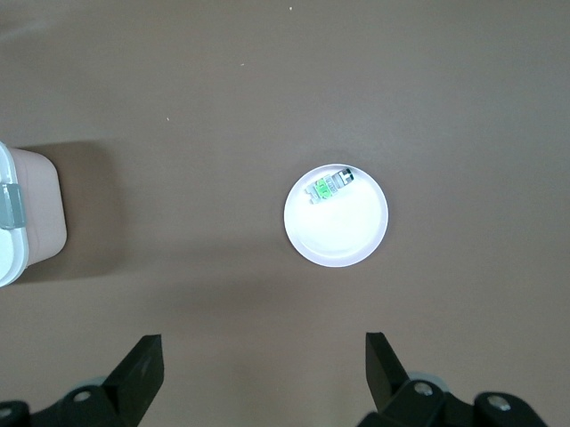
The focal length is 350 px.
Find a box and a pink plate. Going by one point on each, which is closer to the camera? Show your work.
Box: at (23, 213), depth ~ 50.9 cm
Pink plate: at (339, 245), depth ~ 63.6 cm
Depths: 50.9 < 63.6
Closer: box
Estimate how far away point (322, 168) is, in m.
0.613
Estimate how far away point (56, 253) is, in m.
0.660
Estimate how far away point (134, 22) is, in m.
0.613
